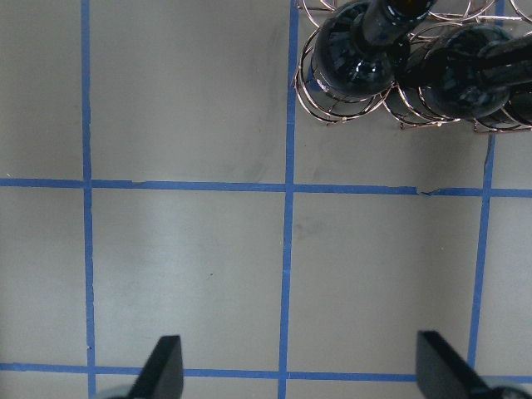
how much the gripper must go left-right, up-down and front-back for touching the bottle at x=361, y=47?
2.1 inches to the right, then 6.1 inches up, then 5.1 inches forward
